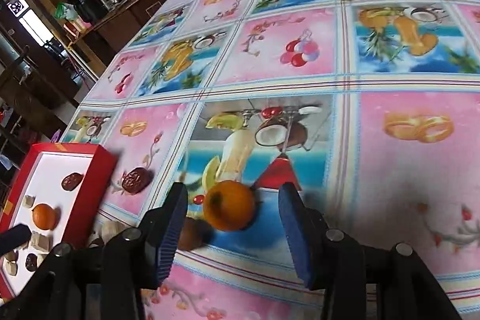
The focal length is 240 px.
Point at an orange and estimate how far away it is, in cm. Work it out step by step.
Position in the image: (228, 203)
Edges: (202, 205), (254, 205)
Apparent size = 254 - 202 = 52 px
Physical size ~ 3.1 cm
Depth = focal length * physical size / apparent size = 240 * 3.1 / 52 = 14.3 cm
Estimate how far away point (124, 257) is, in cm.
6.3
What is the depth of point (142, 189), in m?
0.21
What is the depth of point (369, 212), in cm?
11.6
